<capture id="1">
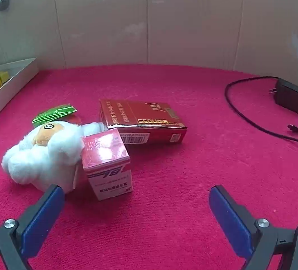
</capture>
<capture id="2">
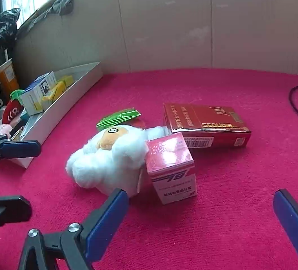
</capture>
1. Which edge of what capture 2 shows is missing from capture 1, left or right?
left
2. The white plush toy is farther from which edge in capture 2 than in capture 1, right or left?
left
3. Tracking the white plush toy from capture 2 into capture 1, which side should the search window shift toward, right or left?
left
